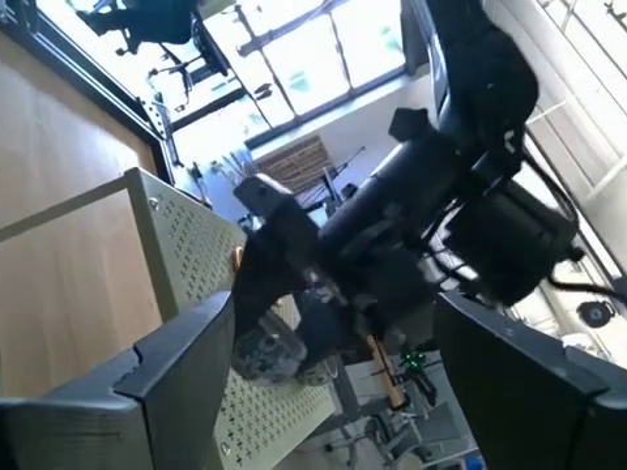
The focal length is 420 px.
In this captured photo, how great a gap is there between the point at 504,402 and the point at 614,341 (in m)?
4.250

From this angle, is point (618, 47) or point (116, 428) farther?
point (618, 47)

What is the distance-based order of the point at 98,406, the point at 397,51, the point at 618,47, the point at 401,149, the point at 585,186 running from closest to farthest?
the point at 98,406 < the point at 401,149 < the point at 618,47 < the point at 585,186 < the point at 397,51

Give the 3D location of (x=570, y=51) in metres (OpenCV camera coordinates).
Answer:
(1.858, -1.330, 3.083)

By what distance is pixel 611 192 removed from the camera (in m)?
3.229

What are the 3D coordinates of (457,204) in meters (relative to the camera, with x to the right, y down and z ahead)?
(0.099, -0.021, 0.292)

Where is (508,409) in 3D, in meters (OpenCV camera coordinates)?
(0.035, 0.031, 0.076)

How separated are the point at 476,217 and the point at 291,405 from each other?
0.787 ft

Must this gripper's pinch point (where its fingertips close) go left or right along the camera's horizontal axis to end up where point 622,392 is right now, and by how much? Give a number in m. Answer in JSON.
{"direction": "right", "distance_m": 0.035}

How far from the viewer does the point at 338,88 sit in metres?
3.820

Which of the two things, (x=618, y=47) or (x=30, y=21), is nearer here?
(x=30, y=21)

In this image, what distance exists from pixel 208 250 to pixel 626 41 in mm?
3351

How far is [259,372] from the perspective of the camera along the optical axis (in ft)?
0.900

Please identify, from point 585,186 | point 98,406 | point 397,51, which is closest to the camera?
point 98,406

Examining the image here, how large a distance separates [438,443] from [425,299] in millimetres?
3327

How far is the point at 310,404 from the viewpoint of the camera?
1.457ft

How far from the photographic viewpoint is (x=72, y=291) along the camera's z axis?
0.402 meters

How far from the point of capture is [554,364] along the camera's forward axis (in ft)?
0.222

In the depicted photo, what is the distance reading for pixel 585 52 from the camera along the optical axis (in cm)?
298.1

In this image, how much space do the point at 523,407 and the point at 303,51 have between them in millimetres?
3798

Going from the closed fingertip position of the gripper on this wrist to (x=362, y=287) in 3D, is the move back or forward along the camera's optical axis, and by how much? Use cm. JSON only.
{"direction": "forward", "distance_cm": 17.4}

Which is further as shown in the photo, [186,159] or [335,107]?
[335,107]

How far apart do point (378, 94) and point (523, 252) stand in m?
3.899

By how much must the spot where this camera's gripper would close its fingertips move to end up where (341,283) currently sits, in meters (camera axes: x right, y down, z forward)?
(0.011, 0.014, 0.178)

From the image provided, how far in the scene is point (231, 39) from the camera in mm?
3077

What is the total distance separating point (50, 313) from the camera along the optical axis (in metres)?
0.364

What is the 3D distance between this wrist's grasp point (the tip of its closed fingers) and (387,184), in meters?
0.190
